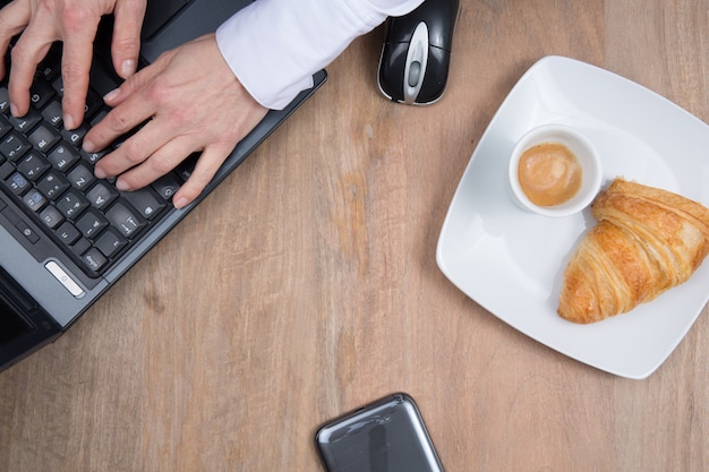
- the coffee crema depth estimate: 80 cm
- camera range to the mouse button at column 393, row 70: 79 cm
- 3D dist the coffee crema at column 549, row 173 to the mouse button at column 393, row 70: 14 cm
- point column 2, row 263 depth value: 73 cm
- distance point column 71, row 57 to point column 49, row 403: 27 cm
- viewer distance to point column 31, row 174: 72 cm
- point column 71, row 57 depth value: 71 cm
